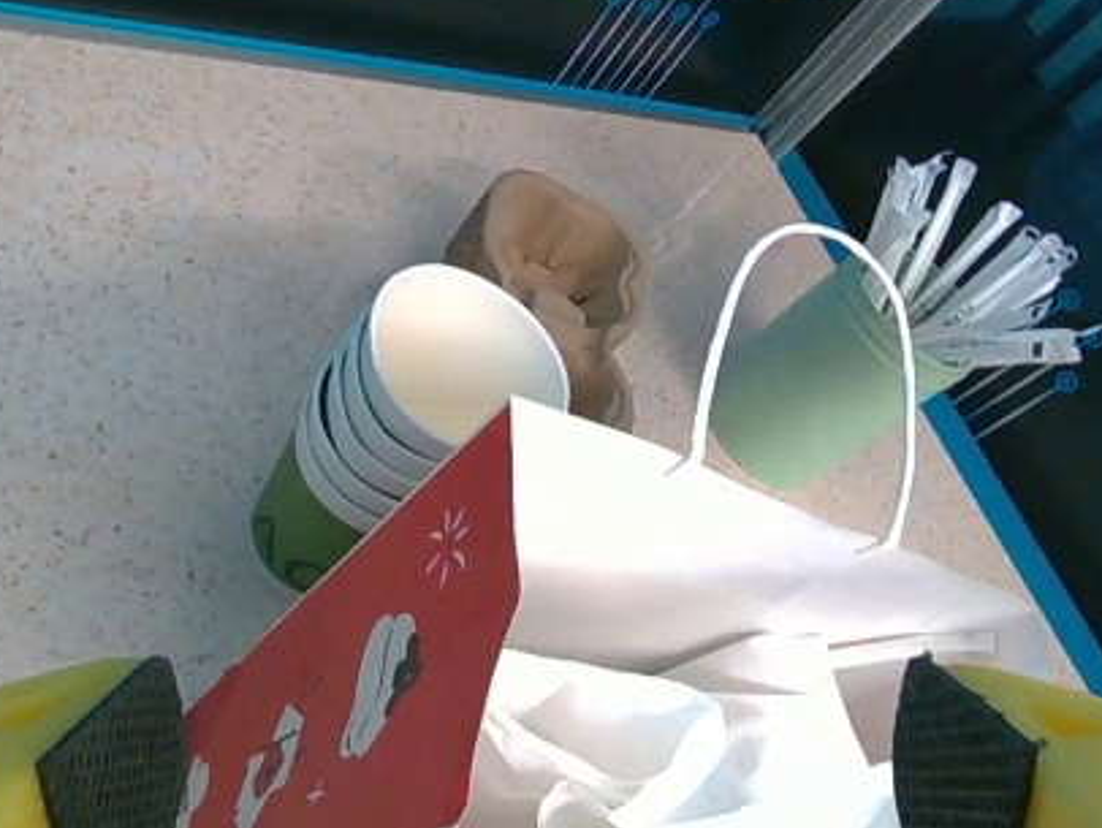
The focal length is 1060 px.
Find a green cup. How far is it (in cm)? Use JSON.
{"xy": [810, 389], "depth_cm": 67.7}
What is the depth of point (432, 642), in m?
0.259
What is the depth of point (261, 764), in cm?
32.1
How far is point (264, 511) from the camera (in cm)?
47.9
